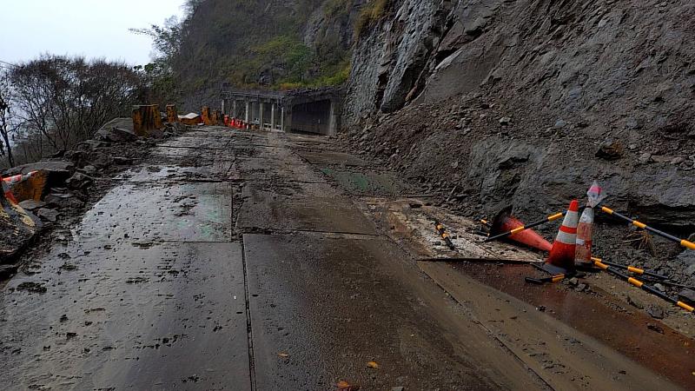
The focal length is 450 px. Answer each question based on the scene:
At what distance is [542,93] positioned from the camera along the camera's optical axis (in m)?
7.48

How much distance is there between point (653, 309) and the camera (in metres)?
3.72

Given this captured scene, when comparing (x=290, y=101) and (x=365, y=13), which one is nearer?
(x=365, y=13)

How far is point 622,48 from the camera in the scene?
6.36 m

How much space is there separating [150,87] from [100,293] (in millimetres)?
24822

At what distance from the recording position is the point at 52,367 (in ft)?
8.21

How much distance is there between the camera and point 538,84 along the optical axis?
305 inches

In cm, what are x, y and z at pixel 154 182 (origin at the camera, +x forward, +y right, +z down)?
(698, -300, -21)

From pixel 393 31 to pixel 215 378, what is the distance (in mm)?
17082

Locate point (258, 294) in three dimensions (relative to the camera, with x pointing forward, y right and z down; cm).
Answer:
(354, -70, 78)

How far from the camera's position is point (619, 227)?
4.84m

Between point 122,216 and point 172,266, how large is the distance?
5.43ft

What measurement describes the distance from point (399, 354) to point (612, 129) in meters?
4.46

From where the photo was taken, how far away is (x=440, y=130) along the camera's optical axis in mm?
9352

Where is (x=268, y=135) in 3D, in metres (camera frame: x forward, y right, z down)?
(16.86, -2.98, -2.23)

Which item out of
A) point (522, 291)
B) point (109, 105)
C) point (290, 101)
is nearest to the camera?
point (522, 291)

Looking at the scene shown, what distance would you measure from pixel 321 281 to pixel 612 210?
3048 millimetres

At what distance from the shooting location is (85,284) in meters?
3.52

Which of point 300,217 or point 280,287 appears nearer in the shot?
point 280,287

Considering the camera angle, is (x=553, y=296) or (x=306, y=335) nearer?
(x=306, y=335)

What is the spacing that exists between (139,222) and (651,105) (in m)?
6.16

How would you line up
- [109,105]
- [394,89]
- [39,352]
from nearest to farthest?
[39,352], [394,89], [109,105]

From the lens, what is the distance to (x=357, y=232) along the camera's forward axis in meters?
5.36
